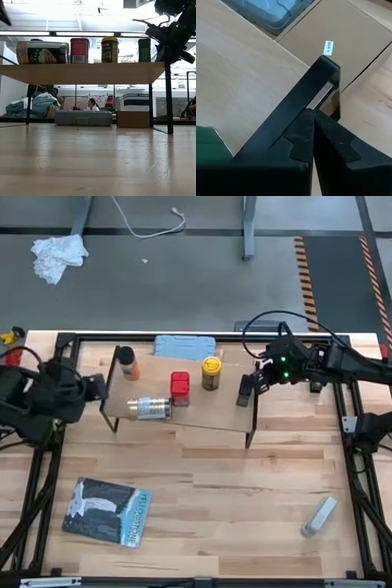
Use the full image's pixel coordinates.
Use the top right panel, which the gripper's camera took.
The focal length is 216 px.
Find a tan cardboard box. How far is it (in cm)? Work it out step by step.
Pixel: (349, 39)
Endpoints: (303, 11), (375, 69)
Size in pixels = sqrt((375 - 303)^2 + (69 - 11)^2) = 92 px
Physical size ≈ 10.9 cm
Distance from the camera = focal length * physical size / size in pixels = 216 * 10.9 / 92 = 25.6 cm
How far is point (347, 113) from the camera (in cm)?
26.9
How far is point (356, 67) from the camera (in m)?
0.230
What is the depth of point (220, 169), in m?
0.034
